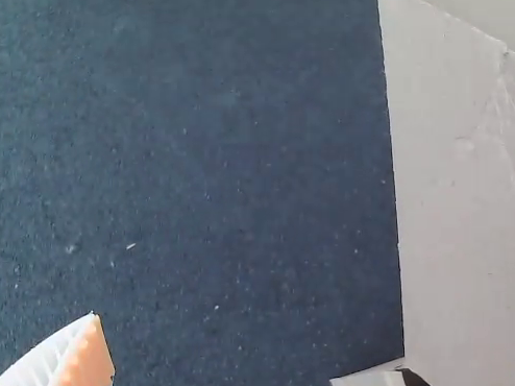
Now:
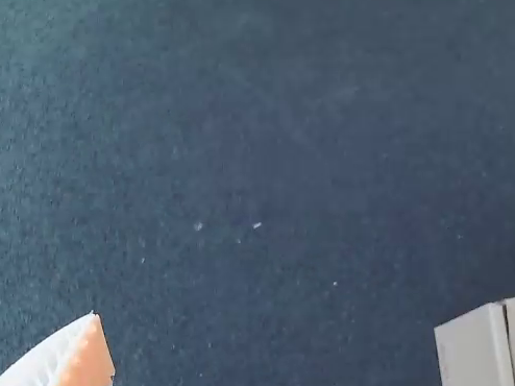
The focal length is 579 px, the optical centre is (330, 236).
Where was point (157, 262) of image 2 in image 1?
[31, 289]
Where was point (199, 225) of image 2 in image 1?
[71, 248]
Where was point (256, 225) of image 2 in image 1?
[130, 246]
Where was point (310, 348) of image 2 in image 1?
[193, 379]
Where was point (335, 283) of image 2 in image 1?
[217, 307]
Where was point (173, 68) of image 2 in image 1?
[48, 80]
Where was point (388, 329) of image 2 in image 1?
[277, 354]
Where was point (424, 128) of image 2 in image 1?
[310, 134]
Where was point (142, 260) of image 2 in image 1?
[15, 286]
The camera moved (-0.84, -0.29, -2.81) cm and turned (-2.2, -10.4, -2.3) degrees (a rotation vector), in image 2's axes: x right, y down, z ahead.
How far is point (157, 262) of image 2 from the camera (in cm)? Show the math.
In image 1: (31, 289)
Lens distortion: too large to triangulate
Depth: about 30.1 cm
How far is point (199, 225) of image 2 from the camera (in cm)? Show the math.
In image 1: (71, 248)
Lens distortion: too large to triangulate
Depth: about 30.8 cm
